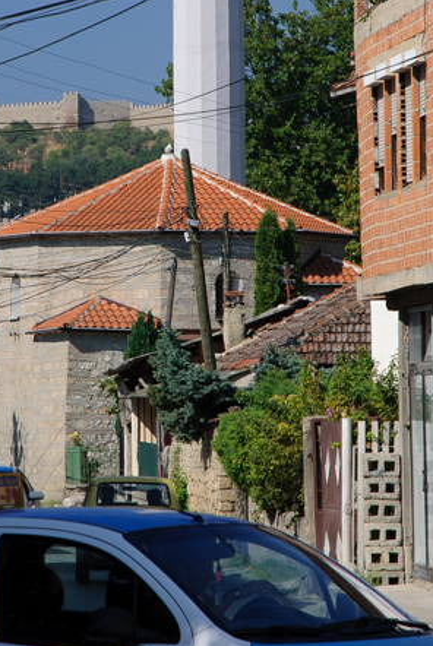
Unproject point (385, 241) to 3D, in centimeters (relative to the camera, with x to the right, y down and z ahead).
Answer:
(237, -114, 2546)

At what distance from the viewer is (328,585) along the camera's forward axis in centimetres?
825

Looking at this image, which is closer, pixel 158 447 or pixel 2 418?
pixel 158 447

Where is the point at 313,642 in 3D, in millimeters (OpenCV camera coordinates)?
(402, 1325, 7658)

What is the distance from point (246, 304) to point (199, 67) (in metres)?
17.5

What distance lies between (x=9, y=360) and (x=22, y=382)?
78.0 inches

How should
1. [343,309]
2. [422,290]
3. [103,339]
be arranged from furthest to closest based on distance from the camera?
[103,339], [343,309], [422,290]

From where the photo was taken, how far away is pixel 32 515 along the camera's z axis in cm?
834

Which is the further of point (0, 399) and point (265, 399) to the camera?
point (0, 399)

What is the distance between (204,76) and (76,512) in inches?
2683

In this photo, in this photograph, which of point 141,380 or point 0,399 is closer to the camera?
point 141,380

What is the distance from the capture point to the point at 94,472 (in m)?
64.3

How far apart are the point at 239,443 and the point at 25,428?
36.5 metres

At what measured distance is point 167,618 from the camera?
773 centimetres

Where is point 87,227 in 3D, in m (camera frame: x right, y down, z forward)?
(-4.85, -3.58, 67.54)

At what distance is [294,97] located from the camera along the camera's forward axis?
244 ft

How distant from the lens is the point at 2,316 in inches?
2832

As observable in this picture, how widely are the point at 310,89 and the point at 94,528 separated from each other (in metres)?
67.0

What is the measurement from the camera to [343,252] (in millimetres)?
67826

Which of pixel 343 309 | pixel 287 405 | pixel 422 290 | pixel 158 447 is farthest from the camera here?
pixel 158 447

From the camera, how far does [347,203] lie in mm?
69825

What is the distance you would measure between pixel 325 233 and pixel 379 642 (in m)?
59.1

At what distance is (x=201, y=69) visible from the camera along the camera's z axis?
249 ft
